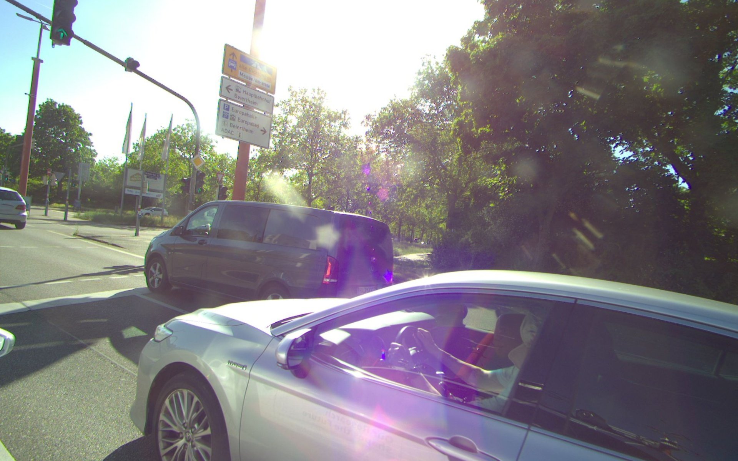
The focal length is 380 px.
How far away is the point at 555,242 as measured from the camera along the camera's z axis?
1532 cm

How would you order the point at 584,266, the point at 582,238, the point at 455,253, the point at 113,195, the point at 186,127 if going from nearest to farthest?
the point at 584,266 → the point at 582,238 → the point at 455,253 → the point at 186,127 → the point at 113,195

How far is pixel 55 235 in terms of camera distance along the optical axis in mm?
15874

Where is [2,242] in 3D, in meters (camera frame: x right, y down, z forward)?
(-11.17, 0.06, 11.49)

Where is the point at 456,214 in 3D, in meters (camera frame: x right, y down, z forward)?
(7.59, -2.24, 33.39)

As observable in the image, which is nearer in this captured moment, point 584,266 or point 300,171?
point 584,266

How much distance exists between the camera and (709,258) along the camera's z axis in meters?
12.0

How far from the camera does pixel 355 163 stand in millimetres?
33357

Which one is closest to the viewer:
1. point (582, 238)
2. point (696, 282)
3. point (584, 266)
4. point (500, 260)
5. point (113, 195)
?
point (696, 282)

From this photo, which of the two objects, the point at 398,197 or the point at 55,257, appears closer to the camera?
the point at 55,257

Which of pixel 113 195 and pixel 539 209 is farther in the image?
pixel 113 195

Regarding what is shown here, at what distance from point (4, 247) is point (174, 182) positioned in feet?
105

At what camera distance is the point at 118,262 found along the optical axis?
1082 centimetres

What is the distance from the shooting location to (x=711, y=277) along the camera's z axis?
476 inches

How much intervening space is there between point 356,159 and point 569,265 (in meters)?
25.3

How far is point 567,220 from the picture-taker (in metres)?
17.1

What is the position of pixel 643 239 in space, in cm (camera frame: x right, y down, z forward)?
(1081, -5, 1504)

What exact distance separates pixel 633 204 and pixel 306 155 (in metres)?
25.4

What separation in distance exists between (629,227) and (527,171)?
5.43 m

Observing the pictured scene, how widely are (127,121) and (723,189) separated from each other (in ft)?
128

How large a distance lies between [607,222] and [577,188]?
5240 millimetres

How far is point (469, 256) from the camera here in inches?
635

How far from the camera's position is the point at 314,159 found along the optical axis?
1521 inches
